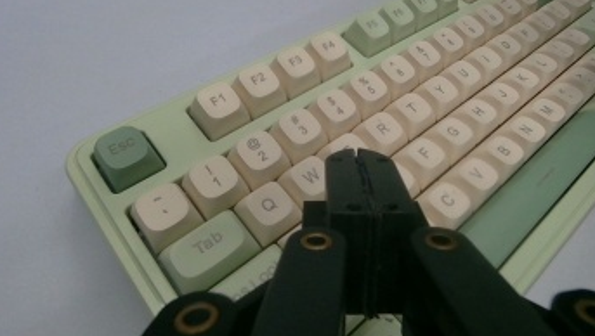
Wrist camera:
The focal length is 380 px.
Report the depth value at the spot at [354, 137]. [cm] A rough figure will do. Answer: approximately 15 centimeters
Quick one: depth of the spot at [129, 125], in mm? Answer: approximately 147 millimeters
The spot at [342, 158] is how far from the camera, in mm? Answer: approximately 92 millimeters
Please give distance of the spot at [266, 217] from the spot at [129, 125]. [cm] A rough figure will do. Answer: approximately 7 centimeters
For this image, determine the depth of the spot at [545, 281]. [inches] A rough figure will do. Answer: approximately 6 inches
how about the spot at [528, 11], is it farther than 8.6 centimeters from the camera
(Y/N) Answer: Y
